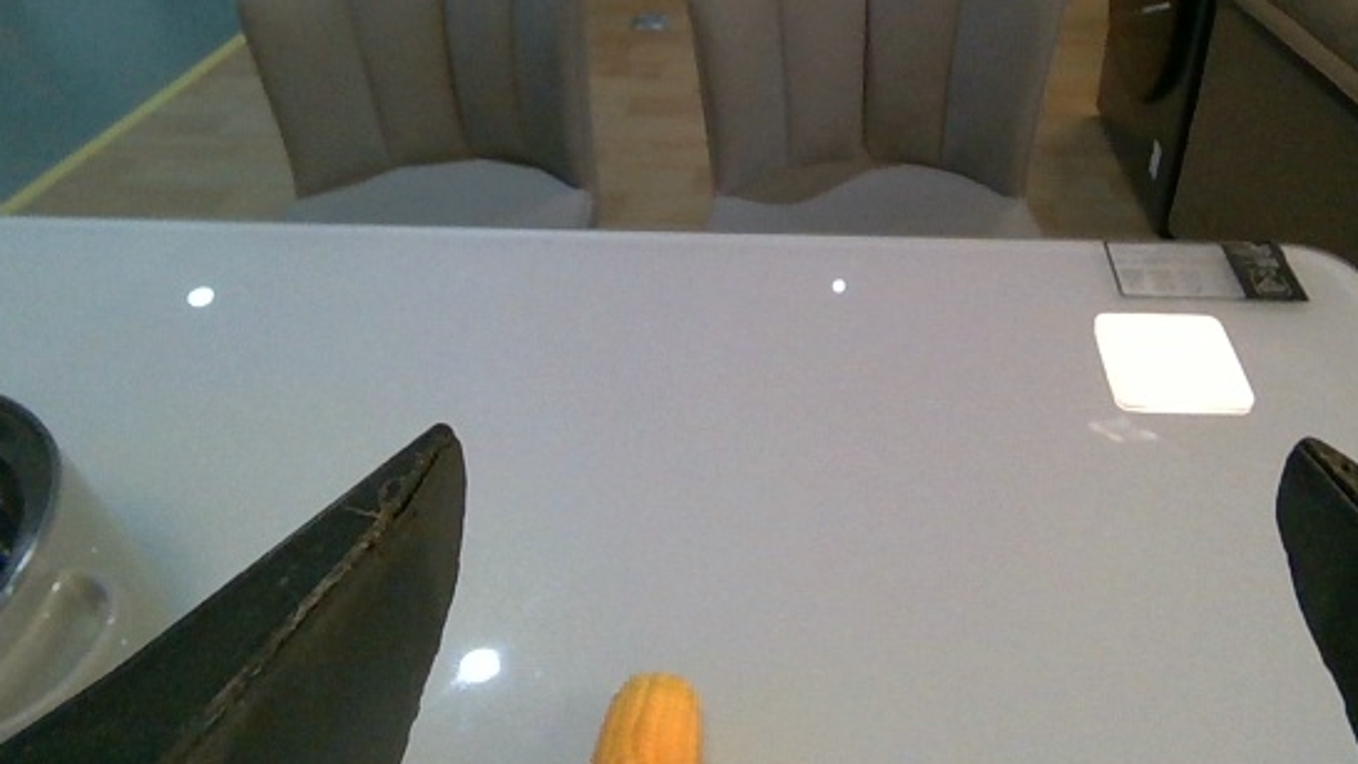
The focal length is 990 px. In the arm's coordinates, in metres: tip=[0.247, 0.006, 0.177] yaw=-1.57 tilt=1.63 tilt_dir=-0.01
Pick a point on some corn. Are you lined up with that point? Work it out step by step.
Corn: pixel (640, 755)
Going straight down, the gripper lands: below the image
Error right in the image ≈ -0.071 m
Error up in the image ≈ 0.165 m
Image right, in the arm's axes = (cos(yaw), sin(yaw)) = (cos(-1.57), sin(-1.57)) = (0.001, -1.000)
Image up, in the arm's axes = (-sin(yaw), cos(yaw)) = (1.000, 0.001)
Move = error right * image right + error up * image up = -0.071 * (0.001, -1.000) + 0.165 * (1.000, 0.001) = (0.165, 0.071) m
Goal = tip + move = (0.247, 0.006) + (0.165, 0.071) = (0.412, 0.077) m
Distance to move = sqrt(0.165^2 + 0.071^2) = 0.180 m
Lined up (within 0.02 m)? 0.180 >= 0.02, so no
